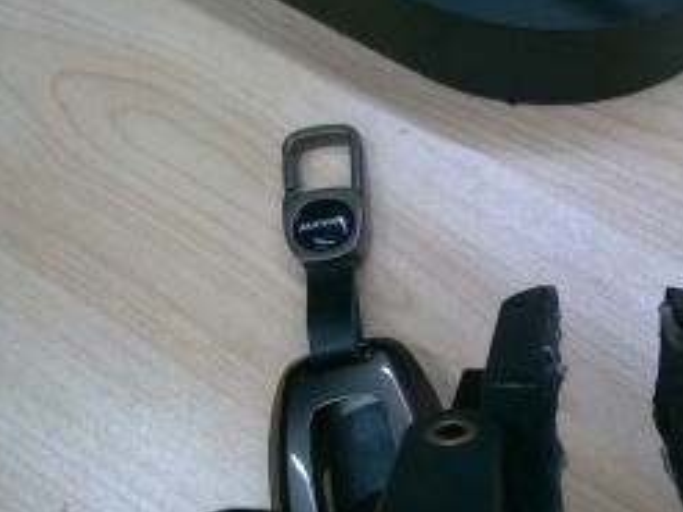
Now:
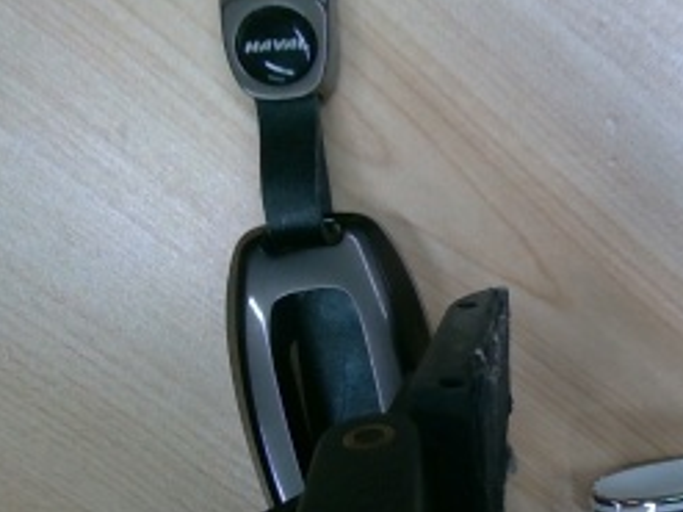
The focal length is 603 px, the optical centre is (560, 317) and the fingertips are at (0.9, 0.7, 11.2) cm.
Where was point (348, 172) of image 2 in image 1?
[377, 317]
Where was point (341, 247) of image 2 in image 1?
[372, 362]
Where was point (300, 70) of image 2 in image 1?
[339, 239]
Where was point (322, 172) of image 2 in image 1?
[356, 311]
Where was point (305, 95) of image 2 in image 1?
[343, 255]
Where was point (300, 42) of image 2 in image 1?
[341, 220]
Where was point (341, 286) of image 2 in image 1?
[372, 394]
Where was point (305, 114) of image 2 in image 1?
[343, 269]
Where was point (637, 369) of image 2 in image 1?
[651, 463]
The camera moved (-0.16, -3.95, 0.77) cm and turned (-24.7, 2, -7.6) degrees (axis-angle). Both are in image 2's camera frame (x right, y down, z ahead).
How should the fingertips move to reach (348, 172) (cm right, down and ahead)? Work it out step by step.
Same point in image 1: (377, 317)
Lens distortion: small
Without the rotation = (377, 317) rotated by (24.7, -2, 7.6) degrees = (352, 8)
Parallax in y = 8 - 172 = -164 px
Pixels from centre = 8 - 317 = -309 px
Depth = (focal length * move down - pixels from centre * move ahead) / parallax = (603 * (-3.95) - (-309) * 0.77) / (-164) = (-2381.85 - (-237.93)) / (-164) = -2143.92 / (-164) = 13.1 cm
Right of the camera = (x - centre x) * depth / focal length = (348 - 560) * 13.1 / 603 = -4.6 cm
Down from the camera = (y - centre y) * depth / focal length = (172 - 317) * 13.1 / 603 = -3.2 cm
From the fingertips = (right, down, depth) - fingertips = (-4.6, -3.2, 13.1) - (0.9, 0.7, 11.2) = (-5.5, -3.9, 1.9) cm
Between the fingers? no
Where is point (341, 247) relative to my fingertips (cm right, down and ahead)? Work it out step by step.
Same point in image 1: (372, 362)
Lens distortion: small
Without the rotation = (372, 362) rotated by (24.7, -2, 7.6) degrees = (347, 62)
Parallax in y = 62 - 247 = -185 px
Pixels from centre = 62 - 317 = -255 px
Depth = (focal length * move down - pixels from centre * move ahead) / parallax = (603 * (-3.95) - (-255) * 0.77) / (-185) = (-2381.85 - (-196.35)) / (-185) = -2185.5 / (-185) = 11.8 cm
Right of the camera = (x - centre x) * depth / focal length = (341 - 560) * 11.8 / 603 = -4.3 cm
Down from the camera = (y - centre y) * depth / focal length = (247 - 317) * 11.8 / 603 = -1.4 cm
From the fingertips = (right, down, depth) - fingertips = (-4.3, -1.4, 11.8) - (0.9, 0.7, 11.2) = (-5.2, -2.1, 0.6) cm
Between the fingers? no
